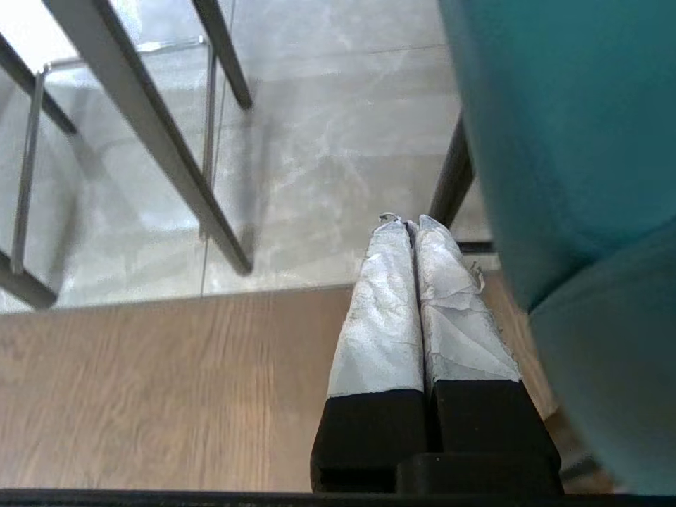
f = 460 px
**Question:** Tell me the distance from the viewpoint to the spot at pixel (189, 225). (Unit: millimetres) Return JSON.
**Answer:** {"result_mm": 897}

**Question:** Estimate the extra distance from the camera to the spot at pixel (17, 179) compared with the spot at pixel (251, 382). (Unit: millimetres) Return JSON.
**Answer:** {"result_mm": 251}

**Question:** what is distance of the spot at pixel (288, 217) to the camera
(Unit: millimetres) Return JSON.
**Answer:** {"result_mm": 889}

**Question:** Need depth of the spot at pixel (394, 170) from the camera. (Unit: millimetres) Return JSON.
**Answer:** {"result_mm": 921}

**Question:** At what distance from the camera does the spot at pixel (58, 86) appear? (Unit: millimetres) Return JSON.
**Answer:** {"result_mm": 1113}

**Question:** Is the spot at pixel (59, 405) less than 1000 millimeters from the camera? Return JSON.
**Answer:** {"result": true}

